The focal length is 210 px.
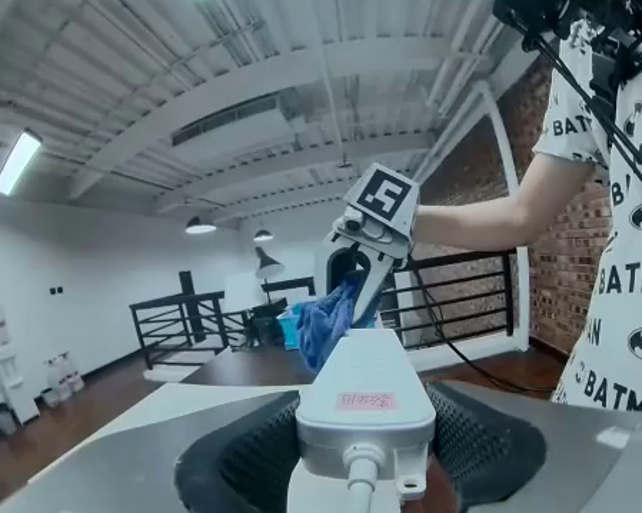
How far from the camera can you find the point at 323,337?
8.38 inches

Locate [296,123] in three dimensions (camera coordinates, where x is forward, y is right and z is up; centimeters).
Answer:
(226.0, -30.7, 149.9)

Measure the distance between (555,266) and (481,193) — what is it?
121.8 cm

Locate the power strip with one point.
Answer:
(363, 386)

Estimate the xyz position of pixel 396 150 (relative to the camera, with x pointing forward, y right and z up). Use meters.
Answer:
(3.194, 1.188, 1.754)

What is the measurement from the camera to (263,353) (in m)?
0.891

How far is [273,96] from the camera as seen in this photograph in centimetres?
199.6

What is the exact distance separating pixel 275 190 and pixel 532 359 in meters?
5.111

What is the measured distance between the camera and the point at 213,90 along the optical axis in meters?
1.678

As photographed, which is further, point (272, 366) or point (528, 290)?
point (528, 290)

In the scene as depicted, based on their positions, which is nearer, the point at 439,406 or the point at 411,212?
the point at 439,406

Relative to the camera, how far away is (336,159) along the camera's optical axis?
3343 mm

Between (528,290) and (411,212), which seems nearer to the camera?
(411,212)

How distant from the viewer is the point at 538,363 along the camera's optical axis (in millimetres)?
1063

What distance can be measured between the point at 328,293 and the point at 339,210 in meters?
4.720

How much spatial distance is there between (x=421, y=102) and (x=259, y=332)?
2.842m

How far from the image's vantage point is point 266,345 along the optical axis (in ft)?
3.256

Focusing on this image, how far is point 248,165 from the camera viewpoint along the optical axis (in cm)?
358.8
